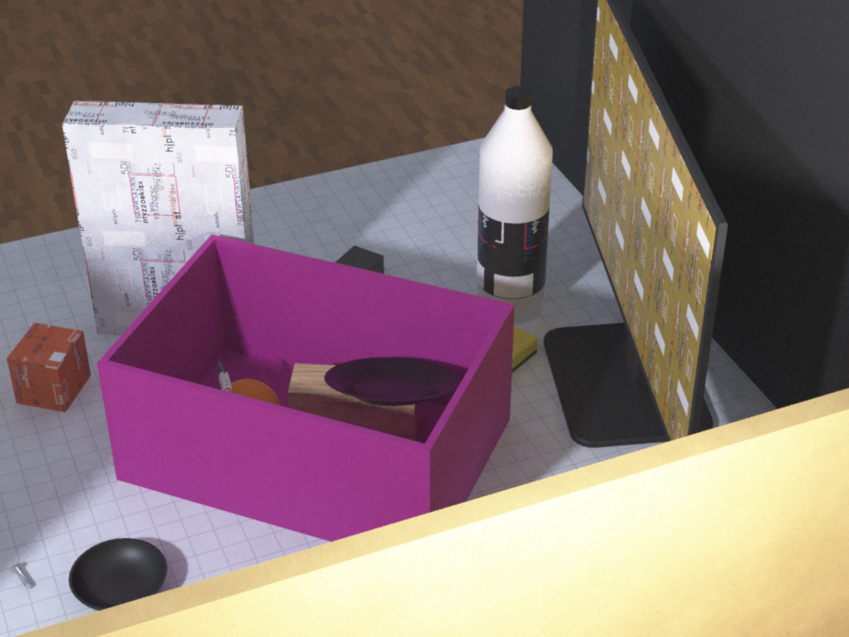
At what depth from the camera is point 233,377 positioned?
188.0 cm

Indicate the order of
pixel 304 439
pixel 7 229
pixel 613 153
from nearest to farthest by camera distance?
pixel 304 439 < pixel 613 153 < pixel 7 229

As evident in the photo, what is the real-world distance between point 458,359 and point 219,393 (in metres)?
0.316

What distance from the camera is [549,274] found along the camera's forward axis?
2054 mm

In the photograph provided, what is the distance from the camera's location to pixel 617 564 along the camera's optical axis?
3.658 ft

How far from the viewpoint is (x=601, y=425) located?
5.897 ft

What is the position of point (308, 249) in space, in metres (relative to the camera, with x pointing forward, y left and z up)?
(2.101, 0.158, 0.094)

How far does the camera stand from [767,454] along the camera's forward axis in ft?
3.643

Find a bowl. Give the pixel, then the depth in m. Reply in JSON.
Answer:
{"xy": [117, 572], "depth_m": 1.623}

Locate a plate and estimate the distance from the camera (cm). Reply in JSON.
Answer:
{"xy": [392, 380], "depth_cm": 174.6}

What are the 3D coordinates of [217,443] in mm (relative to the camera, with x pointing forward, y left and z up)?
(1640, 220, -133)

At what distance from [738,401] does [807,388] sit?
0.107 meters

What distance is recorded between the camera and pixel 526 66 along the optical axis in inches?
89.88

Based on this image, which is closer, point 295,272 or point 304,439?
point 304,439

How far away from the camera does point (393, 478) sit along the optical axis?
1.570 m

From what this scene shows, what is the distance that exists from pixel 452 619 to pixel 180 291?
79.1 centimetres

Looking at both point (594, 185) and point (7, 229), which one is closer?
point (594, 185)

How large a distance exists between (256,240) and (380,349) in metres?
0.373

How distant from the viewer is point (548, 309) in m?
1.992
